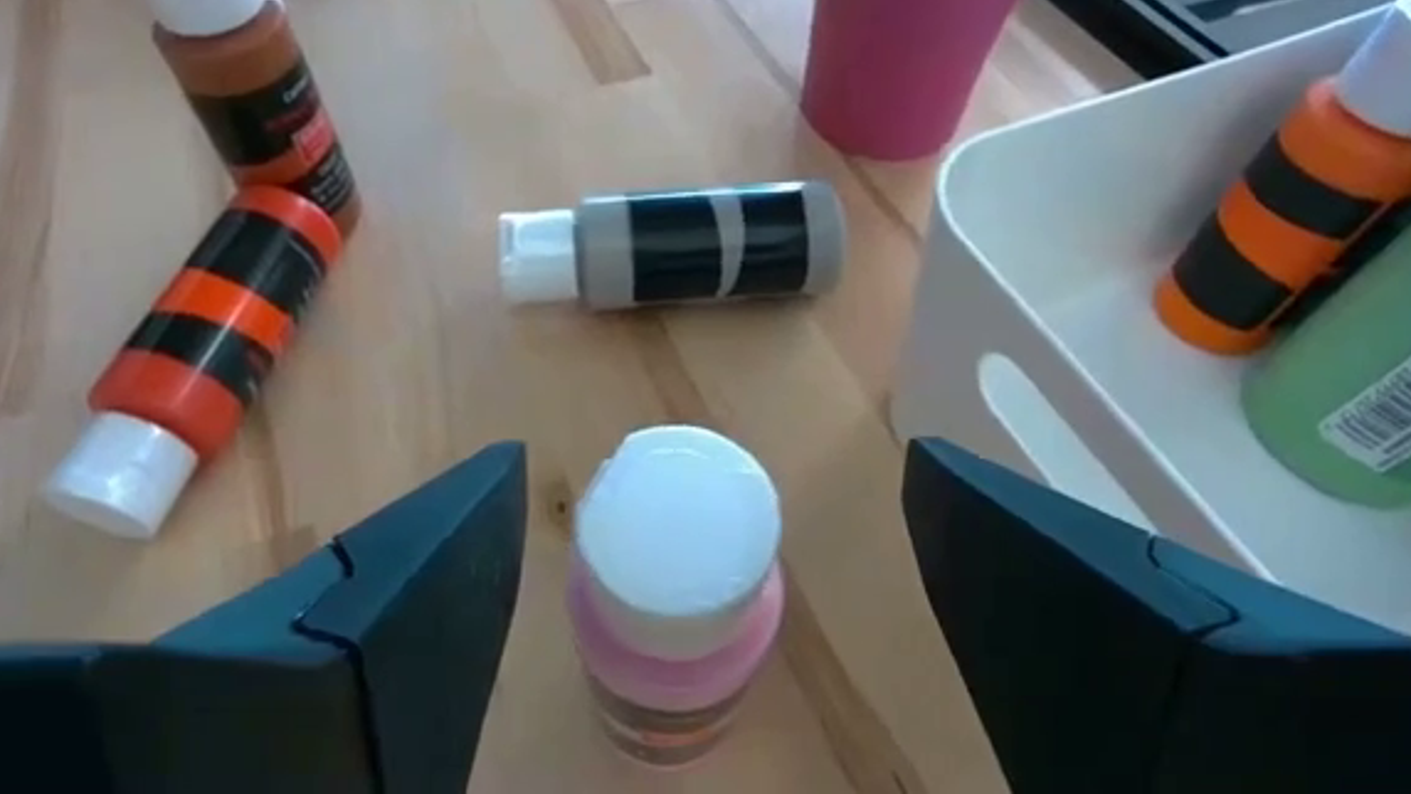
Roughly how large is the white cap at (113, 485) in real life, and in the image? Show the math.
Real size: about 2.6 cm
Endpoints: (92, 523), (150, 423)
Size in pixels = sqrt((150 - 92)^2 + (523 - 423)^2) = 116 px
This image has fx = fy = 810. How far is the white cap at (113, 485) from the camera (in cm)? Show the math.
Depth = focal length * real size / size in pixels = 810 * 2.6 / 116 = 18.2 cm
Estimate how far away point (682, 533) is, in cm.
10.1
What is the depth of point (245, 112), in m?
0.217
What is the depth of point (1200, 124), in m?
0.206
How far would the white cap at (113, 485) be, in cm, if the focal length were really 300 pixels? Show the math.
Depth = focal length * real size / size in pixels = 300 * 2.6 / 116 = 6.7 cm
